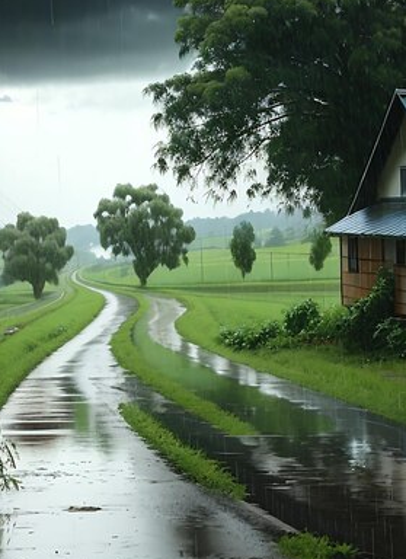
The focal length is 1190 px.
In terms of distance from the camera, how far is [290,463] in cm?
1578

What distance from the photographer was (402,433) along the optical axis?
18.3 meters

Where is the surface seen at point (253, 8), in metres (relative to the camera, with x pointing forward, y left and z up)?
(40.25, -1.72, 9.14)

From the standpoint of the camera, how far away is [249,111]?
4273 centimetres

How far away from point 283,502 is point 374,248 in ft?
81.7

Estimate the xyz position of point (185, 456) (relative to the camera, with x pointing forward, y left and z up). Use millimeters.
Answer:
(16255, 240, -2430)

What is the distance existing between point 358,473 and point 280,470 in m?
1.06

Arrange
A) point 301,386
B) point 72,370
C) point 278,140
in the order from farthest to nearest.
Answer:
point 278,140 → point 72,370 → point 301,386

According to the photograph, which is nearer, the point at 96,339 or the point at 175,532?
the point at 175,532

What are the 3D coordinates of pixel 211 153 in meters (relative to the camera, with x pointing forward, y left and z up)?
(44.96, -0.33, 4.75)

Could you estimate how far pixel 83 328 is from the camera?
2041 inches

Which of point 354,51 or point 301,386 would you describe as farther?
point 354,51

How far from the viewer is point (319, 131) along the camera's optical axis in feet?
142

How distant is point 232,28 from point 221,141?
479 cm

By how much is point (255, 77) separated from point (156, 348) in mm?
10401

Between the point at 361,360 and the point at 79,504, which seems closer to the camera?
the point at 79,504

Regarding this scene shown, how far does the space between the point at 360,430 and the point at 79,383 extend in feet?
33.5

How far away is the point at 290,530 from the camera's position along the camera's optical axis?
11.8 m

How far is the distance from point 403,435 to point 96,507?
6.38m

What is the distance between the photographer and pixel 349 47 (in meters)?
42.4

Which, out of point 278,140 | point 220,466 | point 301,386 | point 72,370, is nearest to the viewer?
point 220,466

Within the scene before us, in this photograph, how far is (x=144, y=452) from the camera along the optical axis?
17.1 metres

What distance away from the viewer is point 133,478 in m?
15.0
